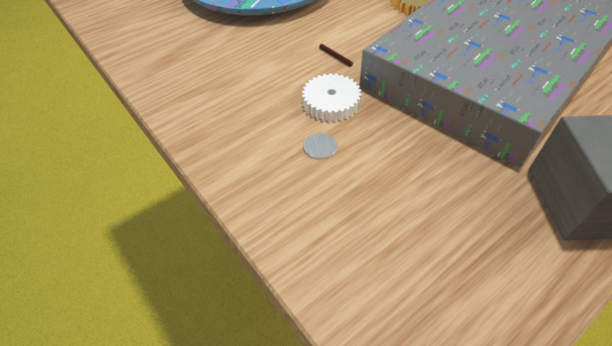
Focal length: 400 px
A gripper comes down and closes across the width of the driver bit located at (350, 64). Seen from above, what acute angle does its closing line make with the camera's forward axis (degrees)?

roughly 48 deg

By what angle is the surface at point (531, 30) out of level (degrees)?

roughly 0 deg

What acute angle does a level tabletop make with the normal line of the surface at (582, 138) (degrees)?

roughly 90 deg

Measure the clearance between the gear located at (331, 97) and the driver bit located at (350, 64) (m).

roughly 0.026 meters

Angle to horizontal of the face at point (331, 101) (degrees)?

roughly 0 deg

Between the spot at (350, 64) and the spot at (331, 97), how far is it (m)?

roughly 0.058 meters

